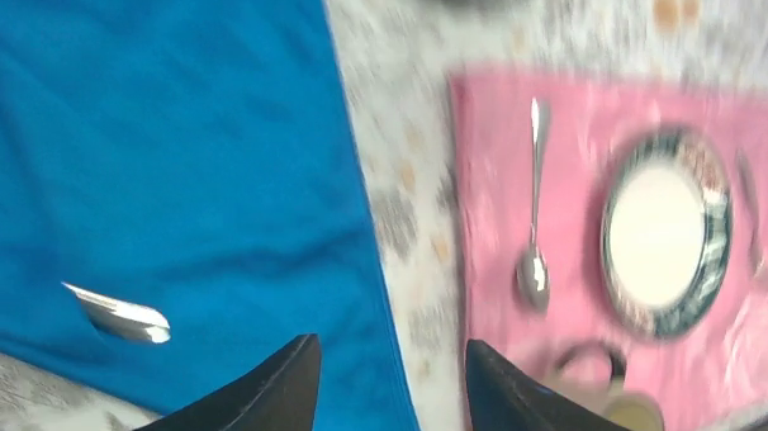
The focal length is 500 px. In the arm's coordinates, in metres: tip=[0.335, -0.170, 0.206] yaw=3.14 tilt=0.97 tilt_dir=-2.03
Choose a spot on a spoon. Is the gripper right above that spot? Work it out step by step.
Spoon: pixel (534, 274)
Spot straight below the gripper: (235, 307)
Error right in the image: about 0.234 m
Error up in the image: about 0.018 m
Image right, in the arm's axes = (cos(yaw), sin(yaw)) = (cos(3.14), sin(3.14)) = (-1.000, 0.002)
Image up, in the arm's axes = (-sin(yaw), cos(yaw)) = (-0.002, -1.000)
Move = error right * image right + error up * image up = 0.234 * (-1.000, 0.002) + 0.018 * (-0.002, -1.000) = (-0.234, -0.018) m
New position = tip + move = (0.335, -0.170) + (-0.234, -0.018) = (0.101, -0.188) m
Length of the move = sqrt((-0.234)^2 + (-0.018)^2) = 0.235 m
Lined up (within 0.02 m)? 0.235 >= 0.02, so no
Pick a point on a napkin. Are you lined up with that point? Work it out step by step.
Napkin: pixel (181, 179)
Spot straight below the gripper: (235, 307)
Error right in the image: about -0.030 m
Error up in the image: about 0.073 m
Image right, in the arm's axes = (cos(yaw), sin(yaw)) = (cos(3.14), sin(3.14)) = (-1.000, 0.002)
Image up, in the arm's axes = (-sin(yaw), cos(yaw)) = (-0.002, -1.000)
Move = error right * image right + error up * image up = -0.030 * (-1.000, 0.002) + 0.073 * (-0.002, -1.000) = (0.030, -0.073) m
New position = tip + move = (0.335, -0.170) + (0.030, -0.073) = (0.365, -0.243) m
Length of the move = sqrt(0.030^2 + (-0.073)^2) = 0.079 m
Lined up (within 0.02 m)? 0.079 >= 0.02, so no
